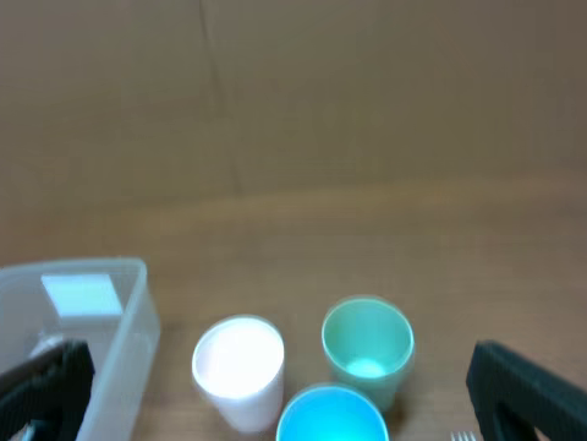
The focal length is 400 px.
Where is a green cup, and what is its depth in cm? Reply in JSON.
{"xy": [366, 330], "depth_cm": 37.8}
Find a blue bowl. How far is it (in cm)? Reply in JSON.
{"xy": [330, 414], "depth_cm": 31.1}
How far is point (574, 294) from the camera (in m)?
0.438
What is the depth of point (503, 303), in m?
0.442
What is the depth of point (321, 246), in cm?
55.5
